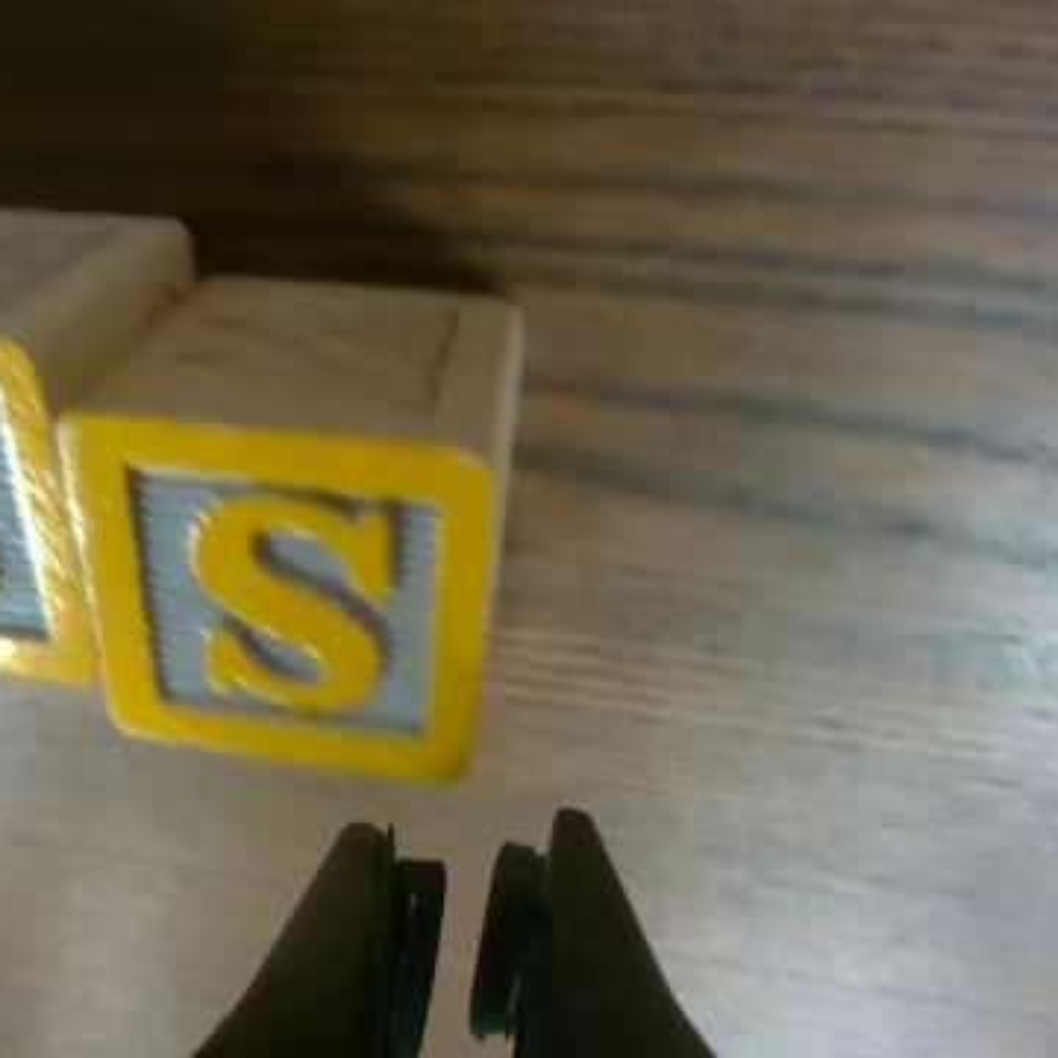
Prompt: 0.07 m: is the yellow-faced cube at column 289, row 436 wider than that? Format: JSON
Response: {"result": false}

Prompt: Find the distance between the yellow-faced cube at column 289, row 436 and the camera. (in m) Format: JSON
Response: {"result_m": 0.063}

